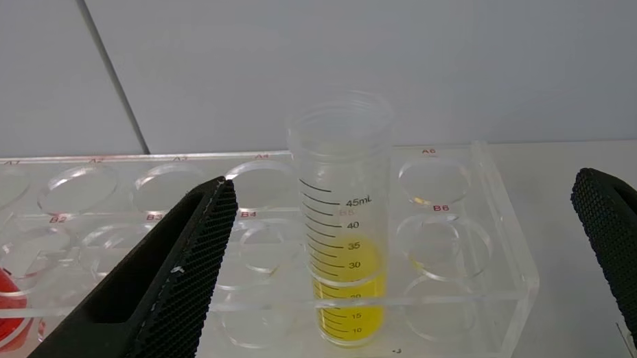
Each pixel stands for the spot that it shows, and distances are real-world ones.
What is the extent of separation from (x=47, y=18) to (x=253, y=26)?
0.12 m

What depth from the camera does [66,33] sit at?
0.924 feet

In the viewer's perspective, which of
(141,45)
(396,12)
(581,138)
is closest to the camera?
(396,12)

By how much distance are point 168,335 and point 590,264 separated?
224 millimetres

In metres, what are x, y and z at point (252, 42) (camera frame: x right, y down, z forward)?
(-0.038, -0.081, 0.278)

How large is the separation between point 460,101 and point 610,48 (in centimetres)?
9.7

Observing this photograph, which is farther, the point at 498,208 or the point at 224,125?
the point at 224,125

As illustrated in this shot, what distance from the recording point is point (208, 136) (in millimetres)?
324

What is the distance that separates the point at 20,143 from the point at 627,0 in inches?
15.93

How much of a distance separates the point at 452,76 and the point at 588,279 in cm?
14.7

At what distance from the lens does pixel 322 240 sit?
0.457ft

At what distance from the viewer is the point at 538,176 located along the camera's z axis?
0.28 meters

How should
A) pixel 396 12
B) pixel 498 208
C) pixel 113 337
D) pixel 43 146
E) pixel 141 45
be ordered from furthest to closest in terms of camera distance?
pixel 43 146 > pixel 141 45 > pixel 396 12 > pixel 498 208 > pixel 113 337

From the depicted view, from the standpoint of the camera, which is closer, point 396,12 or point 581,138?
point 396,12

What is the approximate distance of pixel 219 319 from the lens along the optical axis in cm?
21.9

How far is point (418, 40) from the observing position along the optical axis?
0.27 metres

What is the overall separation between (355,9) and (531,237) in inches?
6.52

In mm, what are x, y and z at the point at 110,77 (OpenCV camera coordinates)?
(-128, -63, 299)

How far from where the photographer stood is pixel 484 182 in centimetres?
17.4

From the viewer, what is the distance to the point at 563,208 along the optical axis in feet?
0.85

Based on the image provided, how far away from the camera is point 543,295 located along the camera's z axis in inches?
8.42

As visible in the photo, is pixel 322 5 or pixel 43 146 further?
pixel 43 146

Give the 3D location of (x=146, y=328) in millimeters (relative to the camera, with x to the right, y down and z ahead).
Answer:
(-29, 26, 80)
